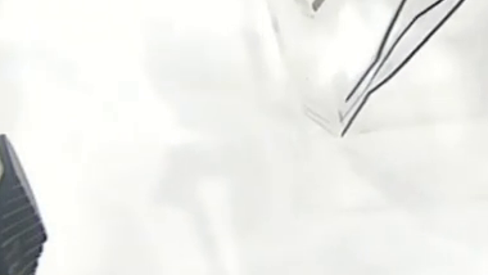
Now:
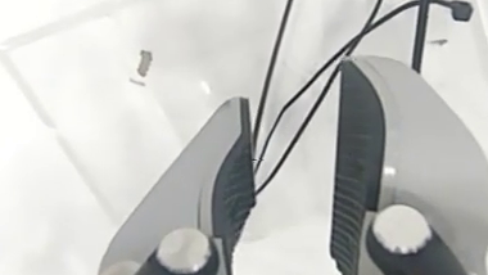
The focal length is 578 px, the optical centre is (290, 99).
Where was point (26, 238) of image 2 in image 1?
[167, 97]
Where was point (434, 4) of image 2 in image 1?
out of view
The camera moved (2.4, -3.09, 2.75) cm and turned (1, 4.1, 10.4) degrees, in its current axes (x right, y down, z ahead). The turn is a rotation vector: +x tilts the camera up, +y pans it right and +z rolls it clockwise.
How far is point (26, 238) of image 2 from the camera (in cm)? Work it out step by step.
In image 1: (167, 97)
Lens distortion: small
With the camera's turn undone = (167, 97) rotated by (-1, -4.1, -10.4) degrees = (126, 134)
Shift in y = 134 - 238 = -104 px
Pixels from centre = 134 - 99 = 35 px
Depth = (focal length × move down - pixels from centre × move ahead) / shift = (578 × (-3.09) - 35 × 2.75) / (-104) = (-1786.02 - 96.25) / (-104) = -1882.27 / (-104) = 18.1 cm
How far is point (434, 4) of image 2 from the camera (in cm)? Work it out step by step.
In image 1: out of view, so can't triangulate
Depth by eye ≈ 13.7 cm
